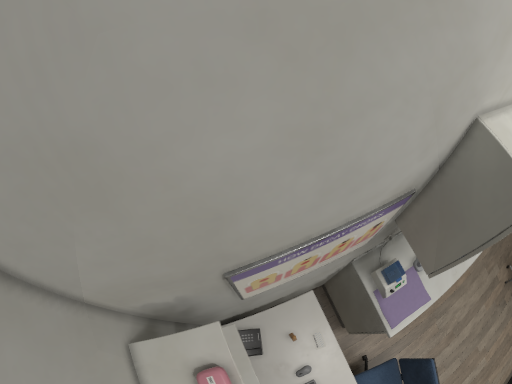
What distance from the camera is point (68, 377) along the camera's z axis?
23.3cm

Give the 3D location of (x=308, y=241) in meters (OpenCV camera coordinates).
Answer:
(0.134, 0.126, 0.578)

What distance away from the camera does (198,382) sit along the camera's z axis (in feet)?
1.396

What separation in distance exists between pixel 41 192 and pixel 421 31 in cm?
42.9

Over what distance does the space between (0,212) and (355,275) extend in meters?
1.707

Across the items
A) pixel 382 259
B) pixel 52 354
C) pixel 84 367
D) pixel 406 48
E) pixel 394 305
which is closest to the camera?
pixel 406 48

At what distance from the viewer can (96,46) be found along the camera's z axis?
0.331 ft

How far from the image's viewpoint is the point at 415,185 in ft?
2.093

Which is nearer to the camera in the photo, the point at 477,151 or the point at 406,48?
the point at 406,48

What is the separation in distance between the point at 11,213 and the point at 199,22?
265 mm

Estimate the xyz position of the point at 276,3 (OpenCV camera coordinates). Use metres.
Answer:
(0.014, -0.128, 0.123)

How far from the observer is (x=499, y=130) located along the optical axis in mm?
396

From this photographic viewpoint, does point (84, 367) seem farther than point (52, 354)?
Yes

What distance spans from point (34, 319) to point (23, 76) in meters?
0.412

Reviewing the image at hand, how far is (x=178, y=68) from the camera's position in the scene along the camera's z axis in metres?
0.140

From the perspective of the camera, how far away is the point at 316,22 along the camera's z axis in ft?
0.468

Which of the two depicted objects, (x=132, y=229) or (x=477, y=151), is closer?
(x=132, y=229)

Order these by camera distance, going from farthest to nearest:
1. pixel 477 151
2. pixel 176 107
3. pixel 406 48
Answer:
pixel 477 151, pixel 406 48, pixel 176 107

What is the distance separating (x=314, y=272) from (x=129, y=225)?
1072 mm

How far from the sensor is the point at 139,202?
0.232 meters

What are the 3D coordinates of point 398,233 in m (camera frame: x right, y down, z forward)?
(1.045, 0.304, 1.478)

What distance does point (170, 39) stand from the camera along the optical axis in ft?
0.395

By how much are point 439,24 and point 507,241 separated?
4.547 meters
